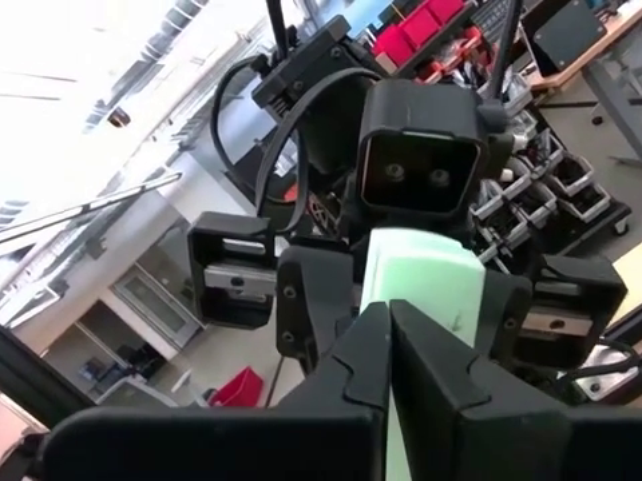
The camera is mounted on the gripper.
The difference in camera distance, the surface at (x=387, y=62) minus the surface at (x=506, y=279), is 5.7 ft.
The range from the camera to the surface at (x=63, y=210) is 13.8 ft.
The camera is separated from the surface at (x=324, y=382) by 0.2 ft.
Looking through the camera, the surface at (x=526, y=159) is about 6.3 ft away.
The surface at (x=574, y=150) lies at roughly 9.6 ft from the camera.
In the real scene, the surface at (x=387, y=62) and the surface at (x=506, y=279) are separated by 6.3 ft, point to point.
The camera is separated from the surface at (x=82, y=31) by 11.1 ft.
Going straight from the surface at (x=574, y=150) to the surface at (x=526, y=159) covers 4.4 ft.
